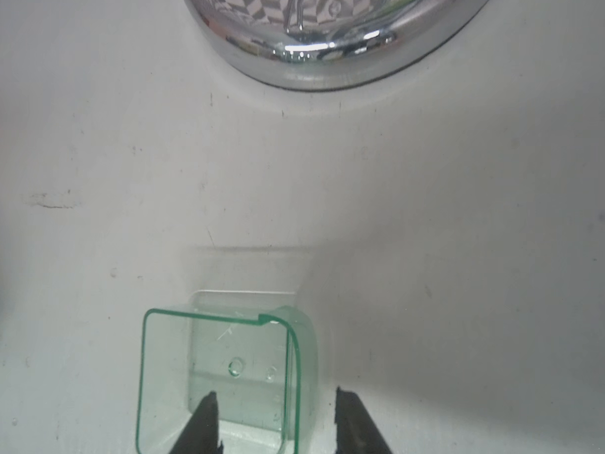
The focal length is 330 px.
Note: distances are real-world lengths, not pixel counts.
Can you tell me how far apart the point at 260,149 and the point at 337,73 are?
43 mm

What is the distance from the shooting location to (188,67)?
0.16m

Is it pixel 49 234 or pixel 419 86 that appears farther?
pixel 49 234

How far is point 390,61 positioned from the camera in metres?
0.13

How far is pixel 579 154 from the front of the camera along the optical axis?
0.432 ft

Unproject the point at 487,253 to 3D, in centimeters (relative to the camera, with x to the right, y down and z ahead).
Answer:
(6.5, 0.9, 13.3)

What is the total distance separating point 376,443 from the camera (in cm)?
7.6

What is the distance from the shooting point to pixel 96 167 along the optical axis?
0.522 ft

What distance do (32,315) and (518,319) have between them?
219mm

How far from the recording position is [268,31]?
0.13m

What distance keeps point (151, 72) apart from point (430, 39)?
127 millimetres

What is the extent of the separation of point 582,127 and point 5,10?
11.82 inches

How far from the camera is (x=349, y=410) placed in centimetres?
8.7

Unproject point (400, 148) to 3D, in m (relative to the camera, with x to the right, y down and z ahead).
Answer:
(0.038, -0.029, 0.139)

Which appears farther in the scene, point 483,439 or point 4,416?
point 4,416

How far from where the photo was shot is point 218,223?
14.7 centimetres

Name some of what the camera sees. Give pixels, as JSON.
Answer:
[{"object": "clear green tray", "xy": [237, 366]}]

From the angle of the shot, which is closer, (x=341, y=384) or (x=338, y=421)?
(x=338, y=421)
